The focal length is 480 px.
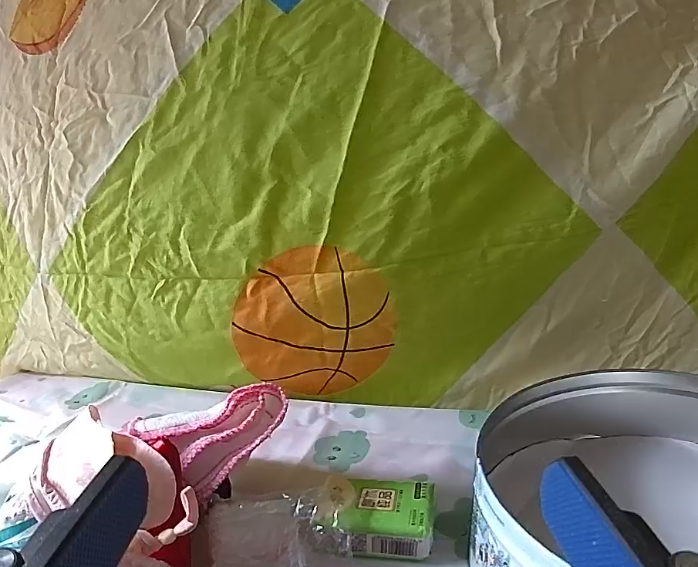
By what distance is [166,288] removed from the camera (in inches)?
16.75

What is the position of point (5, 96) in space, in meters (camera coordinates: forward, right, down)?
(0.427, -0.408, -0.235)

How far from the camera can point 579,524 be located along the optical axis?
0.09 meters

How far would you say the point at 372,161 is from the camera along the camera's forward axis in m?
0.36

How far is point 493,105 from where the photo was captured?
335 mm

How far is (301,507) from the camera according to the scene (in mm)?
240

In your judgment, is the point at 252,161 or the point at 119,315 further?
the point at 119,315

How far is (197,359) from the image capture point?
447mm

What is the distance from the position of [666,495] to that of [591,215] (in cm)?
22.2

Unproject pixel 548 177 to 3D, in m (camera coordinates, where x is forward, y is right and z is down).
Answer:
(0.342, 0.155, -0.085)

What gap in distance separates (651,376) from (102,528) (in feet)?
1.24

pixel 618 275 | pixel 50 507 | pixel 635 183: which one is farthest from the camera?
pixel 618 275

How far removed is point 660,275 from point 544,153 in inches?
6.14

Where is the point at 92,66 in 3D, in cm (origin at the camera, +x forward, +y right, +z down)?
(39.5, -25.8, -22.7)

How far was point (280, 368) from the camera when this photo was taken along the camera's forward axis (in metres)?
0.43

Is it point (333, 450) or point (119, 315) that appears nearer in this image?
point (333, 450)

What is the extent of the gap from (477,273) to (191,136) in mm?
270

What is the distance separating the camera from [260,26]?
1.173 ft

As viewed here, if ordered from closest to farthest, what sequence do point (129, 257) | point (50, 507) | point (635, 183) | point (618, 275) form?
1. point (50, 507)
2. point (635, 183)
3. point (618, 275)
4. point (129, 257)

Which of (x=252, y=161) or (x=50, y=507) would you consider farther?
(x=252, y=161)

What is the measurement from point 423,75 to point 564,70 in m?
0.11

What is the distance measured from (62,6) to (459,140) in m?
0.45

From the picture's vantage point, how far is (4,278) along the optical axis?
483mm
